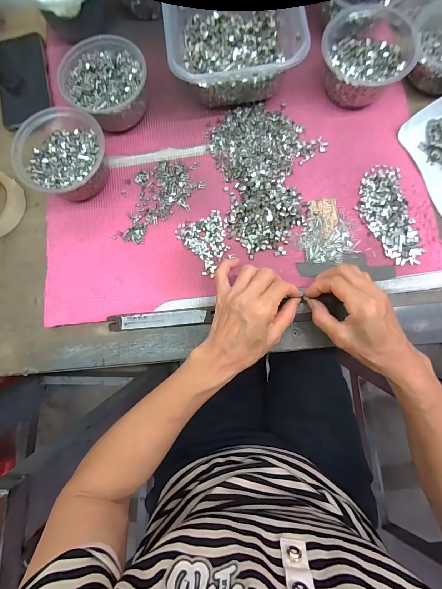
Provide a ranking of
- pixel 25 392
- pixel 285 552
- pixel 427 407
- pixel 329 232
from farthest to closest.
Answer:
pixel 25 392
pixel 329 232
pixel 427 407
pixel 285 552

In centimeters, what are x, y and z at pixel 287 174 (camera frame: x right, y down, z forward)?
(9.2, -16.6, 39.1)

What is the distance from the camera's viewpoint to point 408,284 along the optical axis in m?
0.36

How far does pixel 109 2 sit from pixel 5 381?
2.705ft

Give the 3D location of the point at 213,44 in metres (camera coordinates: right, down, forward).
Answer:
(-0.011, -0.369, 0.416)

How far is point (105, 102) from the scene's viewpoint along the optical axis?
0.37 m

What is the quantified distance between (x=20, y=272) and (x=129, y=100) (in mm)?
279

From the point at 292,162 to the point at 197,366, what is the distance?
0.992ft

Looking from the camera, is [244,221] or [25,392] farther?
[25,392]

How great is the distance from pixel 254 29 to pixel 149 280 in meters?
0.40

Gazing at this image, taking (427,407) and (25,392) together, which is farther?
(25,392)

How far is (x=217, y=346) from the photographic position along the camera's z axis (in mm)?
305

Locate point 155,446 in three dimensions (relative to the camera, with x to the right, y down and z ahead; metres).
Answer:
(-0.070, 0.162, 0.301)

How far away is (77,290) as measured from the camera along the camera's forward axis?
380mm

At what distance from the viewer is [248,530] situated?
0.26 m

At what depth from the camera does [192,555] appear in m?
0.23

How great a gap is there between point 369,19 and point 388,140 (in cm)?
16.5

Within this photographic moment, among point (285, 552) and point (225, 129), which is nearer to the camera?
point (285, 552)

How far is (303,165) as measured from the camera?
1.291 ft

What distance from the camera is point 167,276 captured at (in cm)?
37.8

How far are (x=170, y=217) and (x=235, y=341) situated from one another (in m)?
0.20

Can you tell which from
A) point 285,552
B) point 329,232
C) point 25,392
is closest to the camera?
point 285,552

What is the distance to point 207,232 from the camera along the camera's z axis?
383mm
